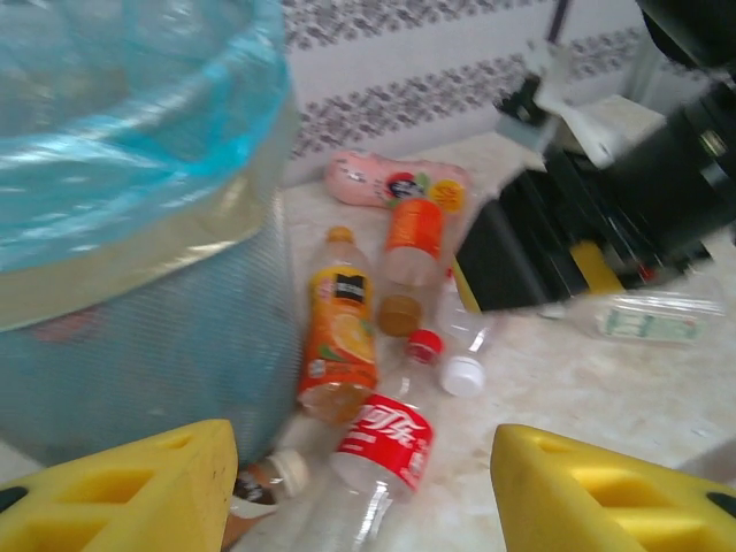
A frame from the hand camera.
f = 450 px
How far is pixel 305,131 away from pixel 675,340 (inches)? A rough figure will do.
Around 19 inches, point to point.
I want to know how far pixel 75,432 is from the camera. (Unit: inches) A rough figure will do.
Roughly 10 inches.
How far from the camera would you say pixel 305,131 is (inches)? A rough figure will do.
Approximately 23 inches.
How much more distant from the viewpoint is pixel 675,340 than pixel 265,266 (inches)? A rough figure will do.
6 inches more distance.
